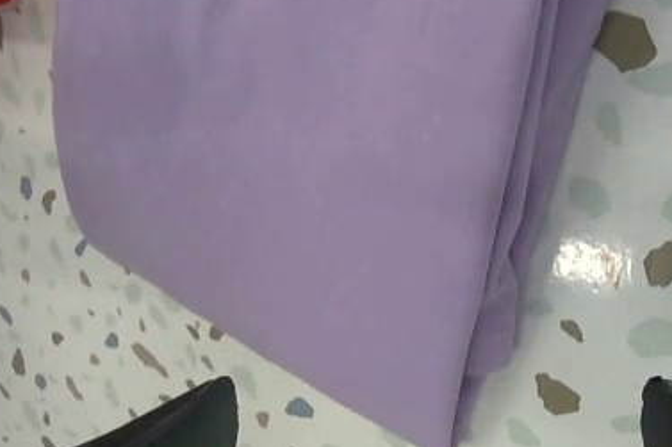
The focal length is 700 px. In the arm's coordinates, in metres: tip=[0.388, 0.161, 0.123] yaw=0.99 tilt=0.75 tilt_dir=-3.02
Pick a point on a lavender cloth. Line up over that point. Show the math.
Lavender cloth: pixel (319, 73)
Spot straight below the gripper: (609, 275)
Error right in the image ≈ -0.097 m
Error up in the image ≈ 0.066 m
Image right, in the arm's axes = (cos(yaw), sin(yaw)) = (cos(0.99), sin(0.99)) = (0.549, 0.836)
Image up, in the arm's axes = (-sin(yaw), cos(yaw)) = (-0.836, 0.549)
Move = error right × image right + error up × image up = -0.097 × (0.549, 0.836) + 0.066 × (-0.836, 0.549) = (-0.108, -0.045) m
New position = tip + move = (0.388, 0.161) + (-0.108, -0.045) = (0.280, 0.116) m
Distance to move = √((-0.108)² + (-0.045)²) = 0.117 m
Lined up before moving (within 0.02 m)? 0.117 ≥ 0.02, so no
